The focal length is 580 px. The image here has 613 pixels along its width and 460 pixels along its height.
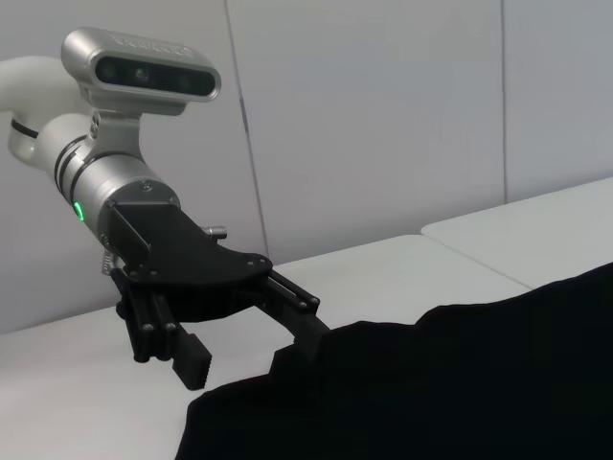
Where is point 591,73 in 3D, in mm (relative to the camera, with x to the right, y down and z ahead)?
(424, -241, 891)

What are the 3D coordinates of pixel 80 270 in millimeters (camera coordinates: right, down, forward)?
(-309, 52, 780)

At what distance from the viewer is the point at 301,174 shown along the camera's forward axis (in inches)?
32.32

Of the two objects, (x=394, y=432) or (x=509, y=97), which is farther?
(x=509, y=97)

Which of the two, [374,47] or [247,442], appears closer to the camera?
[247,442]

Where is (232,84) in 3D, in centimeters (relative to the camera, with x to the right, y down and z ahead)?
(-10.4, -19.2, 75.9)

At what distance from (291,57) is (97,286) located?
403mm

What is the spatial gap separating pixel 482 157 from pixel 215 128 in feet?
1.330

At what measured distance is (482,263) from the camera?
699mm

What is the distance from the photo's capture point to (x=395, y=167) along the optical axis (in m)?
0.854

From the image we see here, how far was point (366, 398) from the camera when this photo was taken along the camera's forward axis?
463mm

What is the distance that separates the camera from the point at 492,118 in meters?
0.871

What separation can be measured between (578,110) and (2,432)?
2.842 feet

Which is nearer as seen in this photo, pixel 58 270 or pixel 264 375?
pixel 264 375

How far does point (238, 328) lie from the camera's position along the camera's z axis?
0.623m

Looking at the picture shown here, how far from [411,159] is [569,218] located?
0.757 ft

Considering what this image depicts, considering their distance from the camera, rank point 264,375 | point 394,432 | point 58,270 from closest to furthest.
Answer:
1. point 394,432
2. point 264,375
3. point 58,270

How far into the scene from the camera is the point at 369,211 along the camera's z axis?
0.865 meters

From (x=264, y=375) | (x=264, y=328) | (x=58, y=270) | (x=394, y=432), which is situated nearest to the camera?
(x=394, y=432)

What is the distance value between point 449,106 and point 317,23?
9.03 inches

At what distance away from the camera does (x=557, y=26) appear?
2.793ft

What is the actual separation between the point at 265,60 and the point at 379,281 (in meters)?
0.323

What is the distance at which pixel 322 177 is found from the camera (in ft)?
2.724
